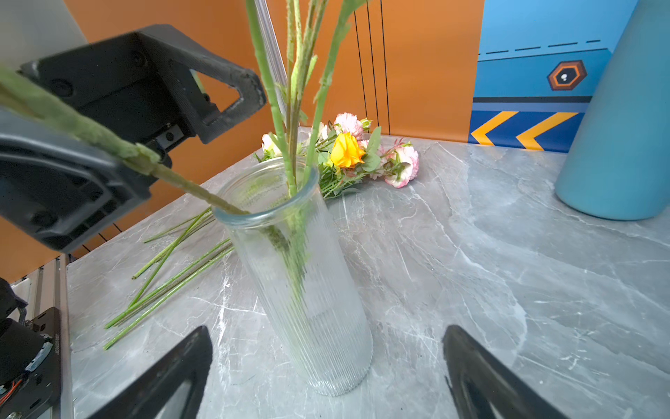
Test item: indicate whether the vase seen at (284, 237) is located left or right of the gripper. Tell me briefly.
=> Left, judging by the image.
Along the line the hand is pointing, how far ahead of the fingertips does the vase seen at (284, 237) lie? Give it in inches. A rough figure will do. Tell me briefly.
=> About 2 inches, forward only.
